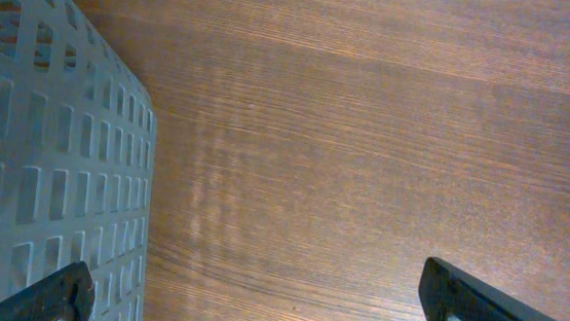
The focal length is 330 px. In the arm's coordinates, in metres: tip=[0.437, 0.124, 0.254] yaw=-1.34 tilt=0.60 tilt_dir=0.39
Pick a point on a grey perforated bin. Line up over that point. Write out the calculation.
Grey perforated bin: at (44, 150)
Where the gripper would land: (285, 225)
Gap right in the image ≈ -0.114 m
Gap up in the image ≈ 0.047 m
Image right, in the arm's axes = (cos(yaw), sin(yaw)) = (cos(-1.34), sin(-1.34)) = (0.229, -0.973)
Image up, in the arm's axes = (-sin(yaw), cos(yaw)) = (0.973, 0.229)
Move = gap right × image right + gap up × image up = -0.114 × (0.229, -0.973) + 0.047 × (0.973, 0.229) = (0.020, 0.122) m
Target = tip + move = (0.437, 0.124) + (0.020, 0.122) = (0.457, 0.246) m
Length of the move = √(0.020² + 0.122²) = 0.124 m
Lined up before the move (within 0.02 m)? 0.124 ≥ 0.02, so no
